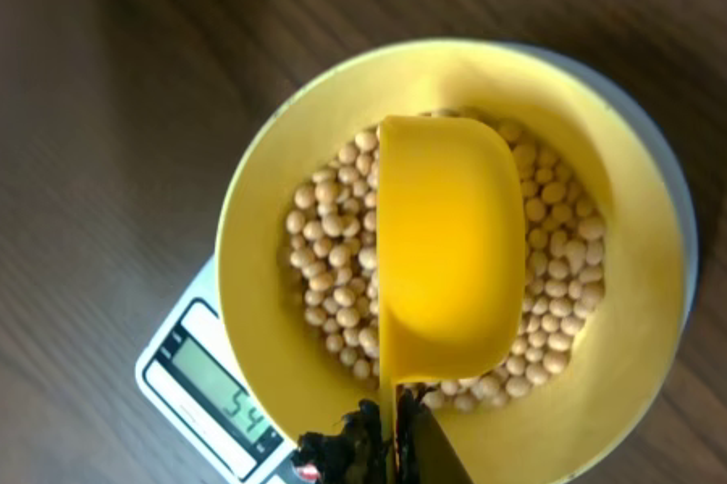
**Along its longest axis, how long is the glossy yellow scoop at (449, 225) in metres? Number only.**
0.053

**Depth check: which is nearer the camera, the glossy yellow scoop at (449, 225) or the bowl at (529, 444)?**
glossy yellow scoop

